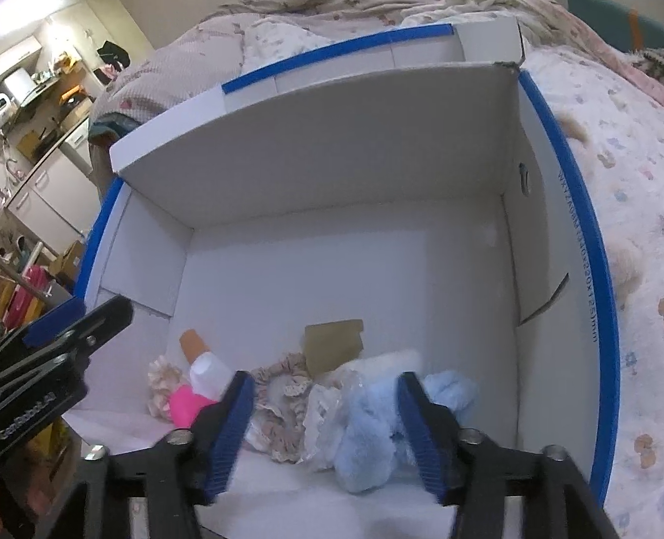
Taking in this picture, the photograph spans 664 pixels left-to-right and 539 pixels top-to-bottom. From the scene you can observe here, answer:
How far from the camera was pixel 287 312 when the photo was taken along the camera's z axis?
24.6 cm

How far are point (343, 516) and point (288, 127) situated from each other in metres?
0.232

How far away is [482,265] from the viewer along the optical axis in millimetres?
204

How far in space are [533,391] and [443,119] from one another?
0.565 feet

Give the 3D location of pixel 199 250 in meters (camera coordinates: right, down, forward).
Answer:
(-0.148, -0.024, 0.319)

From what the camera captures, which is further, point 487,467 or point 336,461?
point 336,461

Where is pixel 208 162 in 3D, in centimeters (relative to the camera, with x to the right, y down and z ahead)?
(-10.1, -9.0, 22.7)

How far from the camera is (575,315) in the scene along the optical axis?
0.304 ft

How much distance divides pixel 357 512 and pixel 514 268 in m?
0.189

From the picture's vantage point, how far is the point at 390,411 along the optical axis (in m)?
0.146

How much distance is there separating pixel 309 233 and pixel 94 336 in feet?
0.633

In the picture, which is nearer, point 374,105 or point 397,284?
point 374,105

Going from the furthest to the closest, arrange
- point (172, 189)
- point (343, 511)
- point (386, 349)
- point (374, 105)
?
point (172, 189) → point (386, 349) → point (374, 105) → point (343, 511)

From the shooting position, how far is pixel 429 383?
14.9 cm

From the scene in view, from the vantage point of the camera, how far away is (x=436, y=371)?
0.614ft

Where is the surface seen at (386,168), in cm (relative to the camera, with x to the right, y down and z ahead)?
(4.1, -7.7, 21.9)

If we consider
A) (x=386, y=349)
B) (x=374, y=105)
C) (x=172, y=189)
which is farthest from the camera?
(x=172, y=189)

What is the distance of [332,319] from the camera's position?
22.9cm

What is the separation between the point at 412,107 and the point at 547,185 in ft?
0.304

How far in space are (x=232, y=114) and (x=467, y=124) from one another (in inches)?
6.07

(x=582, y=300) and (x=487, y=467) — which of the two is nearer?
(x=487, y=467)

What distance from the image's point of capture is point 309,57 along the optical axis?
13.51 inches

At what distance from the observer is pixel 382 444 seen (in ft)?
0.445
